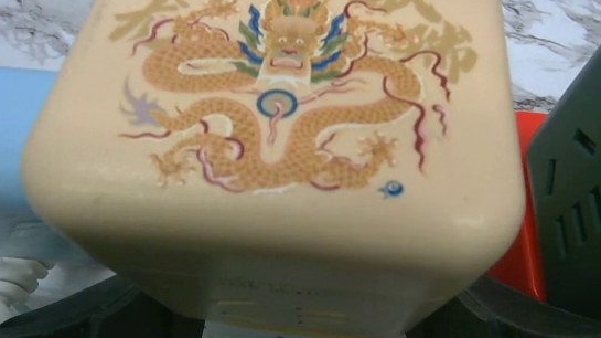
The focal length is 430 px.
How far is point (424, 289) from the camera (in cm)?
6.3
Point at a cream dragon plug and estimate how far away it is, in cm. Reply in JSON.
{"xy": [287, 127], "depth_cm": 5.7}
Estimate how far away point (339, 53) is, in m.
0.063
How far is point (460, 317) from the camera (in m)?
0.083
